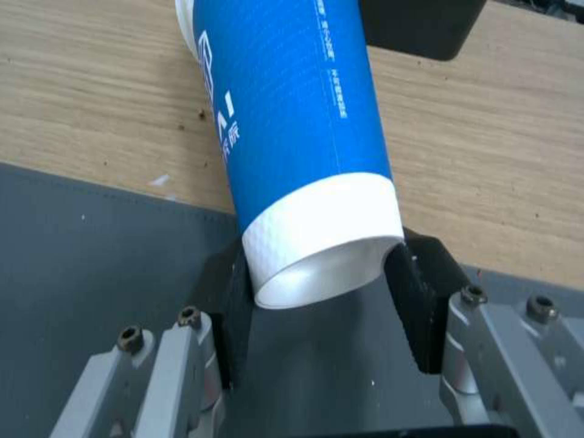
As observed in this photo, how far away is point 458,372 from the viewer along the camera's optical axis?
0.267ft

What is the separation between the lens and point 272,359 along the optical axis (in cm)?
12.8

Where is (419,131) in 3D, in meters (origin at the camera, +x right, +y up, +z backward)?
(0.091, 0.049, -0.210)

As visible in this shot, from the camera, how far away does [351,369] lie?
0.131m

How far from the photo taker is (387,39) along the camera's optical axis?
0.239 metres

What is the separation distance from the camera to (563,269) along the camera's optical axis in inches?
6.84

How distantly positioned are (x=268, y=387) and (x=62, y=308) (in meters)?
0.091

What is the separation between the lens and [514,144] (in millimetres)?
220

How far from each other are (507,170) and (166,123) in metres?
0.230

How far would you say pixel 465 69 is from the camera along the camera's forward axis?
254 millimetres

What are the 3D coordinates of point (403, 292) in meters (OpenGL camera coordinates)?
(0.038, -0.018, -0.100)

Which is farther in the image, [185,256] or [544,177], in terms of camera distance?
[544,177]

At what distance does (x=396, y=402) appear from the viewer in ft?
0.419

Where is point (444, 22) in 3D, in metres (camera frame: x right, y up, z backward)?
(0.116, 0.114, -0.222)

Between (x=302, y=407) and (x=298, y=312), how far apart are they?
0.031 m

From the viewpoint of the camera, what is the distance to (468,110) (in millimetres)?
230

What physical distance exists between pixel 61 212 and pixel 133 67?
3.60 inches

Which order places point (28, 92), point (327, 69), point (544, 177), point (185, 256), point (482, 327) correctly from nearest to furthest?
1. point (482, 327)
2. point (327, 69)
3. point (185, 256)
4. point (28, 92)
5. point (544, 177)

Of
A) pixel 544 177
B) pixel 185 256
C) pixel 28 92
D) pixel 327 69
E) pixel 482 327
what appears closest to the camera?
pixel 482 327

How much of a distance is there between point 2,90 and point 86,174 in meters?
0.074

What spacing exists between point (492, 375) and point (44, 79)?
0.808 feet

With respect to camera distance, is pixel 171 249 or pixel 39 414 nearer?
pixel 39 414
